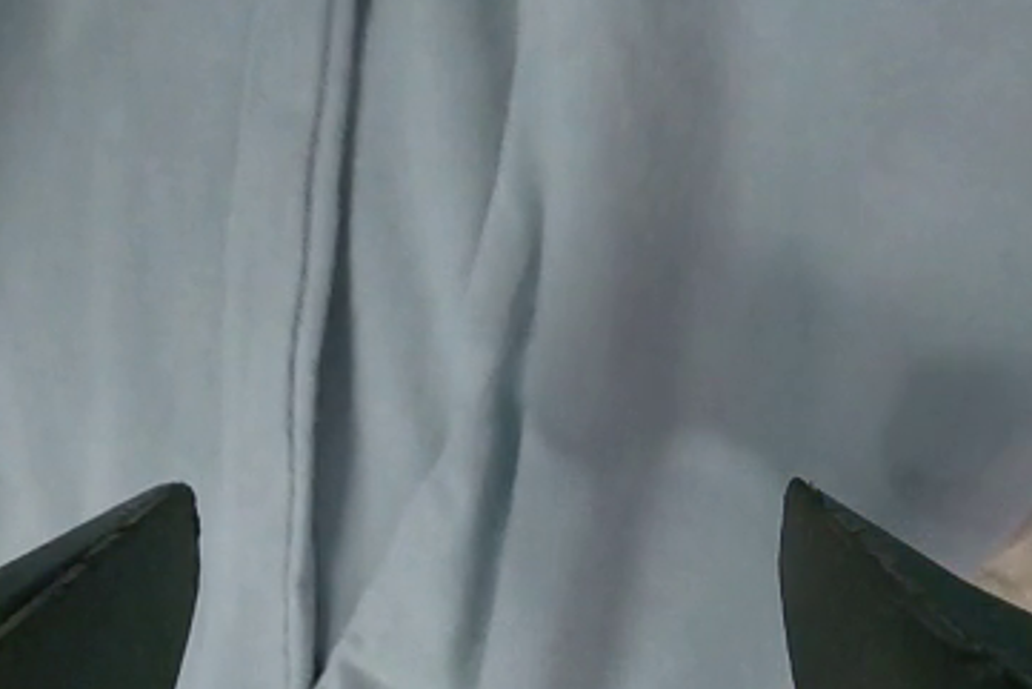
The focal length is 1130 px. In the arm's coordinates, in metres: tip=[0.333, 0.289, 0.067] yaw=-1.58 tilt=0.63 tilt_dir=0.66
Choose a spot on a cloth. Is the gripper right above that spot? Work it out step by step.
Cloth: pixel (490, 132)
Going straight down, the gripper lands at: (618, 375)
Error right in the image ≈ -0.023 m
Error up in the image ≈ 0.040 m
Image right, in the arm's axes = (cos(yaw), sin(yaw)) = (cos(-1.58), sin(-1.58)) = (-0.009, -1.000)
Image up, in the arm's axes = (-sin(yaw), cos(yaw)) = (1.000, -0.009)
Move = error right · image right + error up · image up = -0.023 · (-0.009, -1.000) + 0.040 · (1.000, -0.009) = (0.040, 0.023) m
New position = tip + move = (0.333, 0.289) + (0.040, 0.023) = (0.373, 0.312) m
Distance to move = √(0.040² + 0.023²) = 0.046 m
Lined up (within 0.02 m)? 0.046 ≥ 0.02, so no
